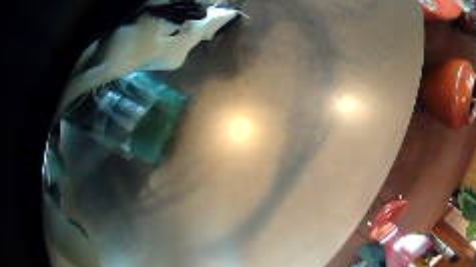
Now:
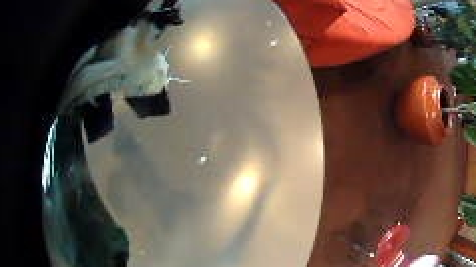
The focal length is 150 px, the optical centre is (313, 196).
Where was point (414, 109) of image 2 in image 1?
[446, 87]
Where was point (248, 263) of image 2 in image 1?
[272, 255]
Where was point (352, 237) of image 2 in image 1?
hidden
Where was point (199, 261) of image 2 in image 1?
[191, 258]
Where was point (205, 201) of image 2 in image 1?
[201, 145]
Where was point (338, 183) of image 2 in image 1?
hidden
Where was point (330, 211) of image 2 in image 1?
hidden
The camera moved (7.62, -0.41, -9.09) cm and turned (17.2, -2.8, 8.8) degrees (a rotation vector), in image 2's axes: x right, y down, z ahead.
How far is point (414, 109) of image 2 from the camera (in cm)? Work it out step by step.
Match in image 1: (446, 87)
Lens distortion: too large to triangulate
Depth by eye ≈ 98.8 cm
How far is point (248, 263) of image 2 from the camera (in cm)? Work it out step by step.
Match in image 1: (272, 255)
Lens distortion: too large to triangulate
Depth by eye ≈ 20.1 cm
